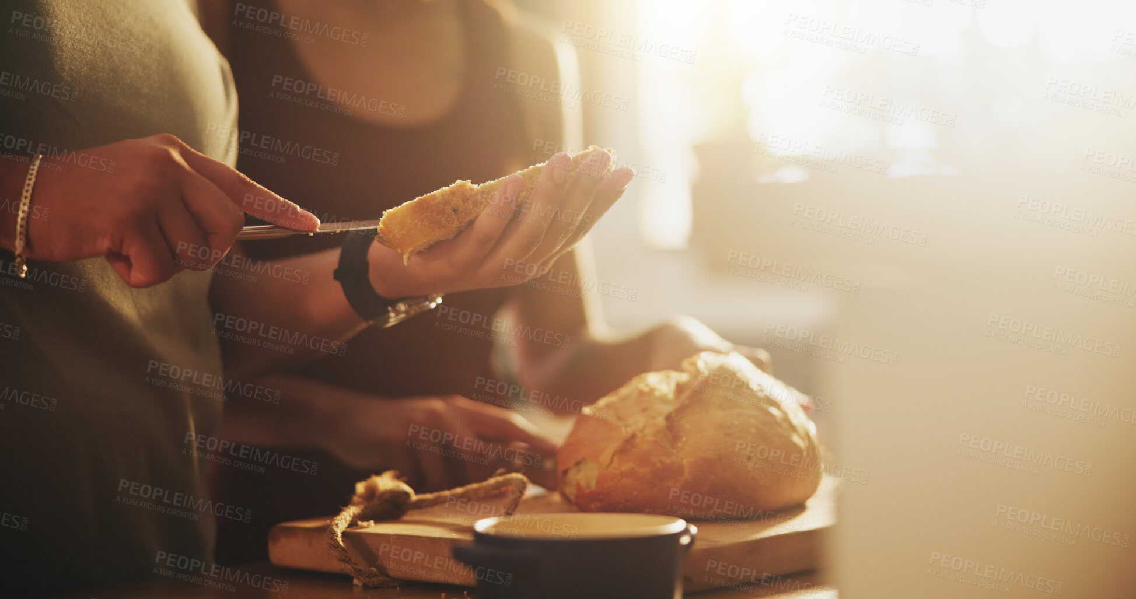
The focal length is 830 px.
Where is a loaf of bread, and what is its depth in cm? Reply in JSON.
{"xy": [693, 444], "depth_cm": 54.1}
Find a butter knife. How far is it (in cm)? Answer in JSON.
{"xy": [289, 232], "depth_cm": 44.7}
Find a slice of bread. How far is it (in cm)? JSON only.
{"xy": [455, 209], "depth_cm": 54.1}
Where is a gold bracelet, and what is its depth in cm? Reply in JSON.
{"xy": [24, 215], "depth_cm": 47.1}
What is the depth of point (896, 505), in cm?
35.2
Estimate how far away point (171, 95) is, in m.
0.66
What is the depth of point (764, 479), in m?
0.54
